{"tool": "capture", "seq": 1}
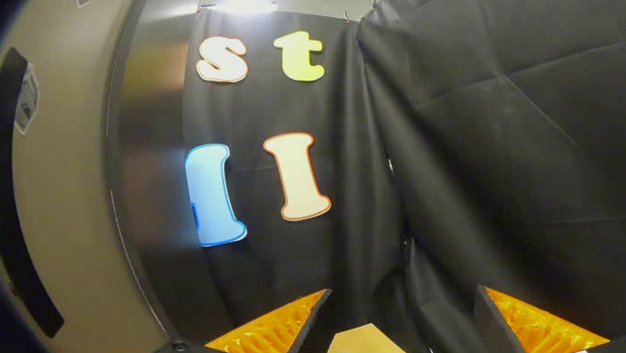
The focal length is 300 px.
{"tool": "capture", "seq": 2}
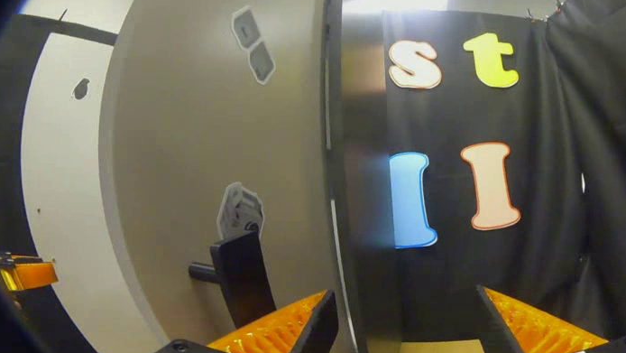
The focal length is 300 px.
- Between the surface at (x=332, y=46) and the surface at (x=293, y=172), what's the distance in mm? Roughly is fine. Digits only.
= 183
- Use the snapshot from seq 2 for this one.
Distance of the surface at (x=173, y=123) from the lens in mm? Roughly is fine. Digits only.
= 132
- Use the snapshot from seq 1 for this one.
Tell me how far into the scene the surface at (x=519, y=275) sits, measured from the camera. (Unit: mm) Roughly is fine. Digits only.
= 550
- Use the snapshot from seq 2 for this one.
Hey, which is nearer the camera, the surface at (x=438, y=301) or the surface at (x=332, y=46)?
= surface at (x=332, y=46)
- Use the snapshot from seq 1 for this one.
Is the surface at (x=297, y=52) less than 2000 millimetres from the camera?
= yes
